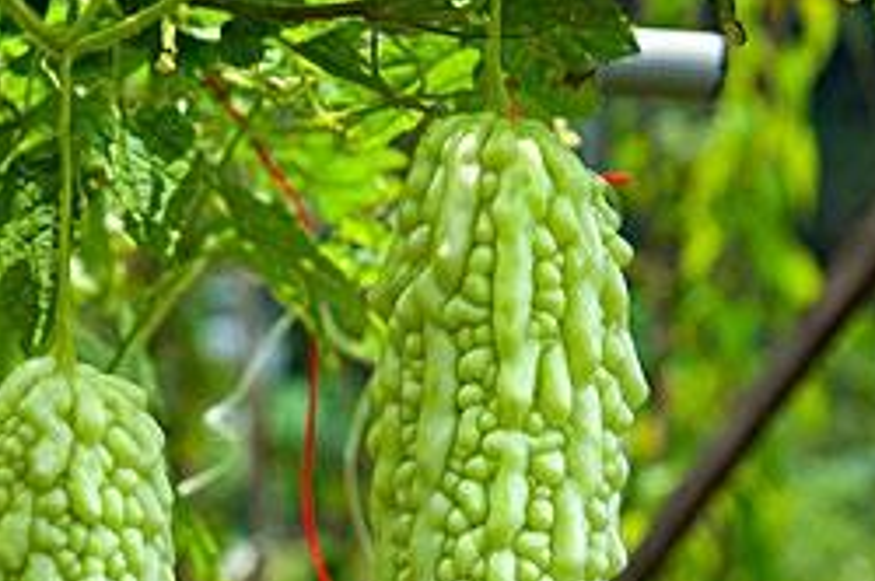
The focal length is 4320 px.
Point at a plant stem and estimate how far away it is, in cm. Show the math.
Pixel: (64, 215)
Edges: (64, 362), (68, 54)
Apparent span = √((68 − 64)² + (362 − 54)²) = 308 px
Real span ≈ 8.6 cm
Distance = focal length × real span / apparent span = 4320 × 8.6 / 308 = 120.6 cm
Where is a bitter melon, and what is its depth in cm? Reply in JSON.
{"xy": [495, 502], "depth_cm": 116.1}
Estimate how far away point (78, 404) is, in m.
1.198
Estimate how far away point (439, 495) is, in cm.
116.5
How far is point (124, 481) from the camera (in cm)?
120.3
